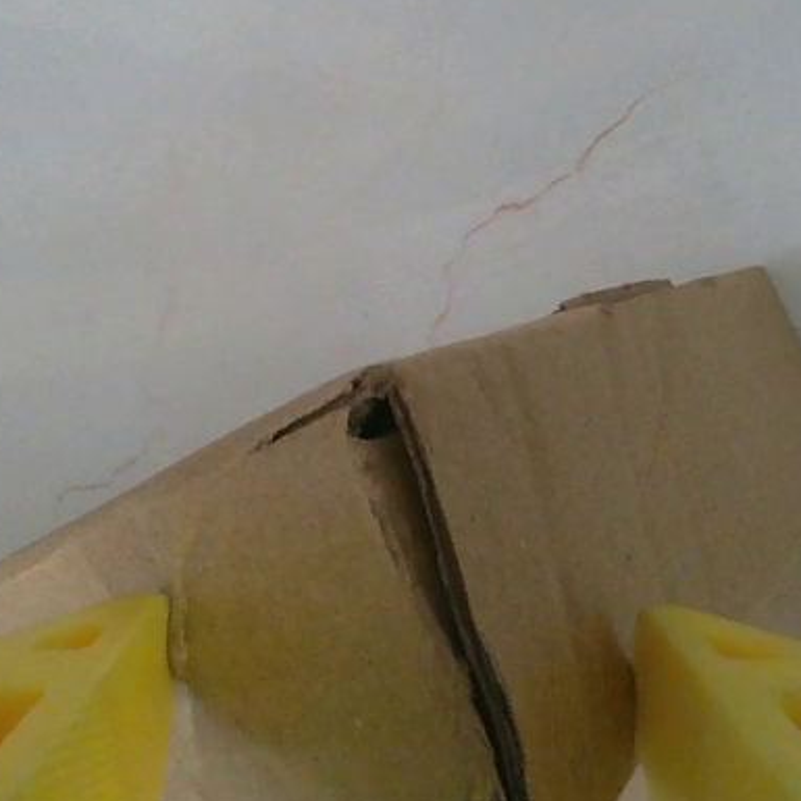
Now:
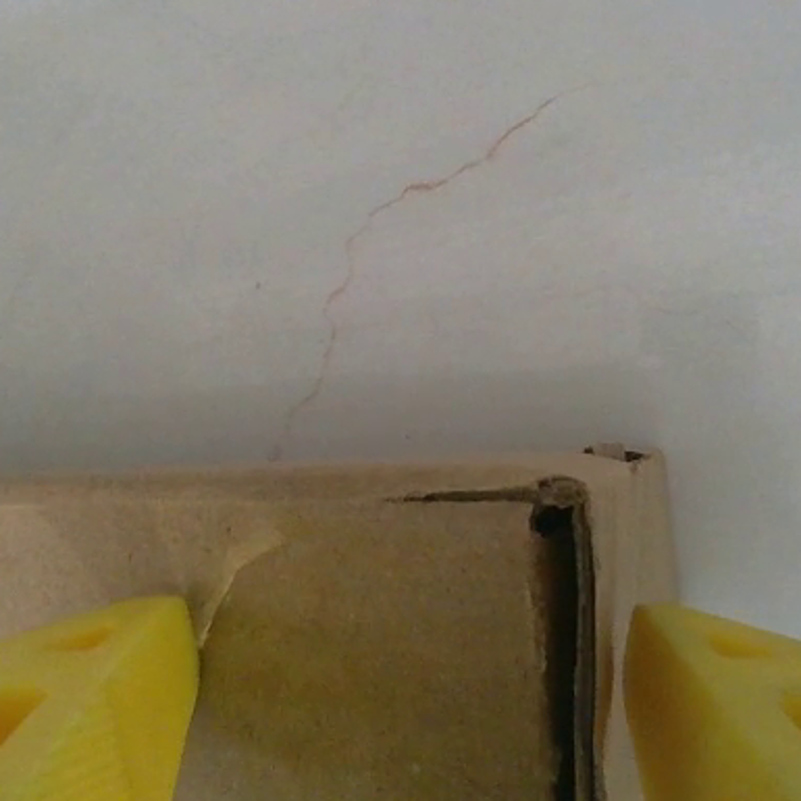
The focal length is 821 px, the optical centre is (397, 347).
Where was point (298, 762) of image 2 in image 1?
moved
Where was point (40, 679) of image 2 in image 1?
on the gripper
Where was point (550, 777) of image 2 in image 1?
moved
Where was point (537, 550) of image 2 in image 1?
moved
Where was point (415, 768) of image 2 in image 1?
moved
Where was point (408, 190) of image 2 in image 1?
[499, 210]
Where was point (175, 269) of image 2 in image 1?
[291, 302]
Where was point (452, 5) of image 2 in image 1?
[526, 7]
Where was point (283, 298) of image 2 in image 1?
[390, 327]
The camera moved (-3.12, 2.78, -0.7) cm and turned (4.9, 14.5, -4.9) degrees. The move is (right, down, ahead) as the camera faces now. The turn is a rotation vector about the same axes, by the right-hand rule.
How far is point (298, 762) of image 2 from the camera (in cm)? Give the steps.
In image 1: it moved, so can't triangulate
Estimated depth: about 8.4 cm
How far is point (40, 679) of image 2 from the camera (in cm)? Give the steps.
In image 1: it moves with the camera, so can't triangulate
Estimated depth: about 7.2 cm
